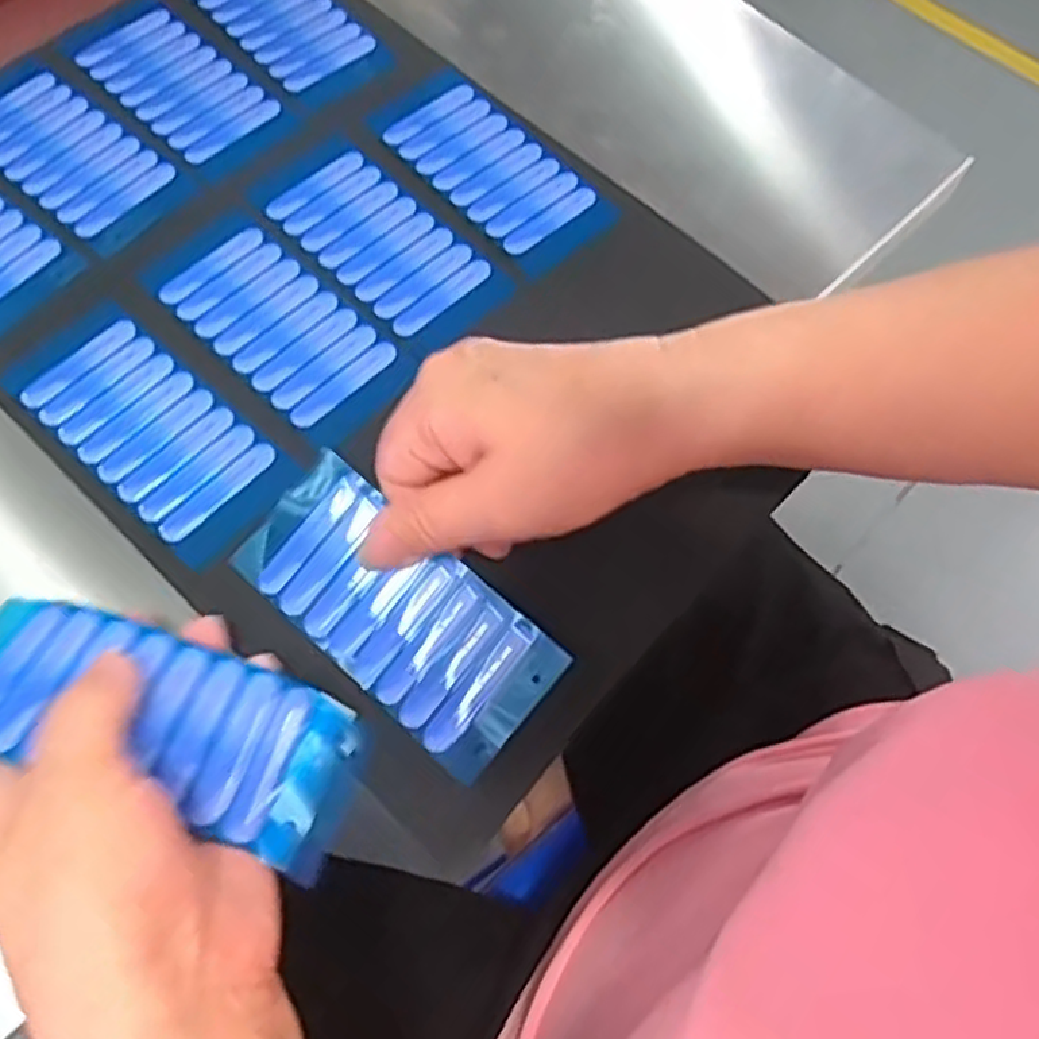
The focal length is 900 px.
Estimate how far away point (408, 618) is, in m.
0.31
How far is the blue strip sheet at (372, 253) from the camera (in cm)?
39.3
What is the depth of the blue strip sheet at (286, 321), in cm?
37.2
